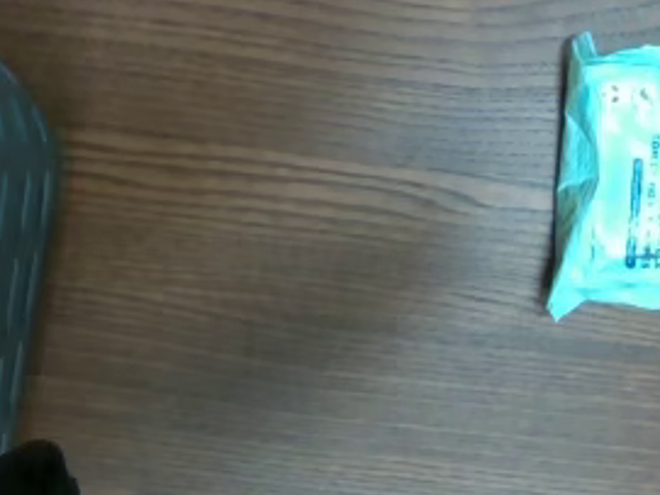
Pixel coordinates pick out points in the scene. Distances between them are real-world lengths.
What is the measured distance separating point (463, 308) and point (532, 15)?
140 millimetres

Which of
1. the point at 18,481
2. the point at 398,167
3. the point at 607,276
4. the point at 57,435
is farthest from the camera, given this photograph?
the point at 57,435

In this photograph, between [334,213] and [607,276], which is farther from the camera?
[334,213]

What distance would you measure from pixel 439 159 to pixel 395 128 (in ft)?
0.08

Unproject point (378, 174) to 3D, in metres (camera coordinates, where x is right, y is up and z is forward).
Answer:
(0.024, 0.034, 0.367)

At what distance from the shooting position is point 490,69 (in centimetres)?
35.7

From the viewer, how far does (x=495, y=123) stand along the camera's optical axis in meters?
0.36

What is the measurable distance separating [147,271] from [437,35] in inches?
6.70

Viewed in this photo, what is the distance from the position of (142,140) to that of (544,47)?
0.615ft

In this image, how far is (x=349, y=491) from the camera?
38.4cm

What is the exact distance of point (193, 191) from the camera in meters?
0.37

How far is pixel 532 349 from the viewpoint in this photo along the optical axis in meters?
0.37

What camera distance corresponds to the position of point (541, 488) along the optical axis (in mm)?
377

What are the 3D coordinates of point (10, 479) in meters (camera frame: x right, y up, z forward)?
(-0.033, -0.024, 0.092)

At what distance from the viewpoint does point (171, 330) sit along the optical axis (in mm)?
382

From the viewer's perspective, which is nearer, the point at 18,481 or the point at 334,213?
the point at 18,481

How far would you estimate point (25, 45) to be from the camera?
0.37 m

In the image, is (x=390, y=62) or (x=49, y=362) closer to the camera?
(x=390, y=62)

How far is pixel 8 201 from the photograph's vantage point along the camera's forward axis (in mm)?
295

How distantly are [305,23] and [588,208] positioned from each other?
152mm

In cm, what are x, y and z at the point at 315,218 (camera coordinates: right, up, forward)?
(-0.5, 1.4, 37.1)

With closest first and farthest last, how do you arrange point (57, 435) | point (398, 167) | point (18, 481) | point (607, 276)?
point (18, 481) → point (607, 276) → point (398, 167) → point (57, 435)

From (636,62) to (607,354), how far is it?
0.14m
